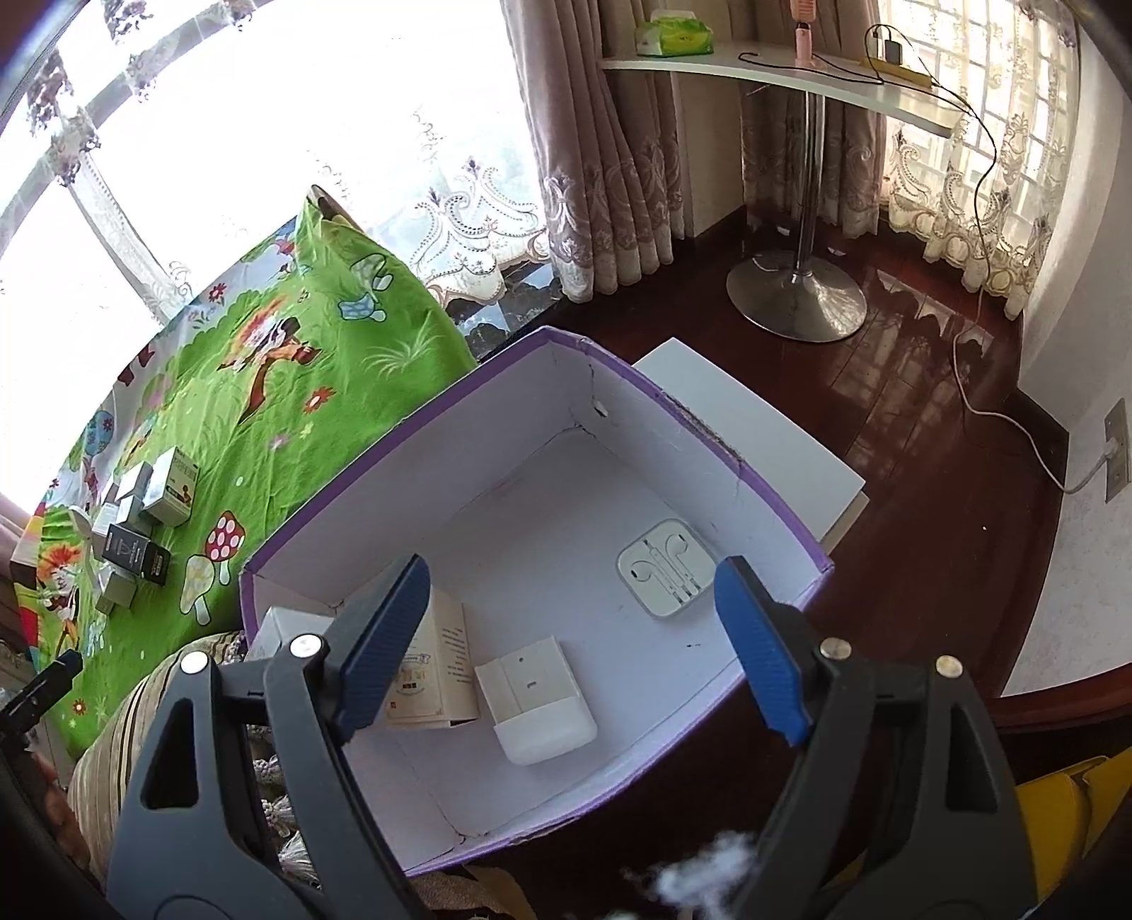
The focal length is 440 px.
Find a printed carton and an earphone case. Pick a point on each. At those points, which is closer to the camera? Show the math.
Printed carton: at (431, 671), depth ≈ 23.9 cm
Earphone case: at (665, 577), depth ≈ 28.5 cm
Depths: 23.9 < 28.5
Closer: printed carton
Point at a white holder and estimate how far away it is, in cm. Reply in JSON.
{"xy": [540, 700], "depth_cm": 25.3}
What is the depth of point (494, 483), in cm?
36.7
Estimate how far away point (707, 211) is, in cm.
118.7
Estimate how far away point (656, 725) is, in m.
0.239
